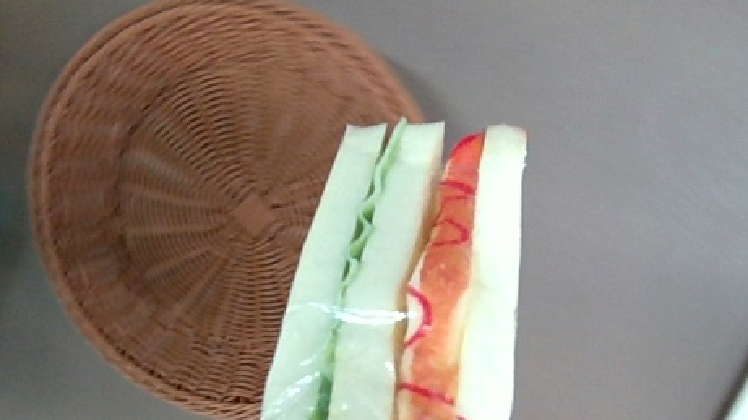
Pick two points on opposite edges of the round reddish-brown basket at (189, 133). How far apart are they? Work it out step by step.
Physical size ≈ 27.9 cm
Edges: (101, 351), (290, 4)
Apparent size = √((290 - 101)² + (351 - 4)²) = 395 px
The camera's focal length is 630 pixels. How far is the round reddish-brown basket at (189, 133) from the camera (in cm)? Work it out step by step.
Distance = focal length · physical size / apparent size = 630 · 27.9 / 395 = 44.5 cm
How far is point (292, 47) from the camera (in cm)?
41.3
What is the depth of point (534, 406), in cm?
50.5
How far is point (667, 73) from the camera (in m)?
0.438
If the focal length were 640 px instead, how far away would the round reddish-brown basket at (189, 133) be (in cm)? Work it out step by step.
Distance = focal length · physical size / apparent size = 640 · 27.9 / 395 = 45.2 cm
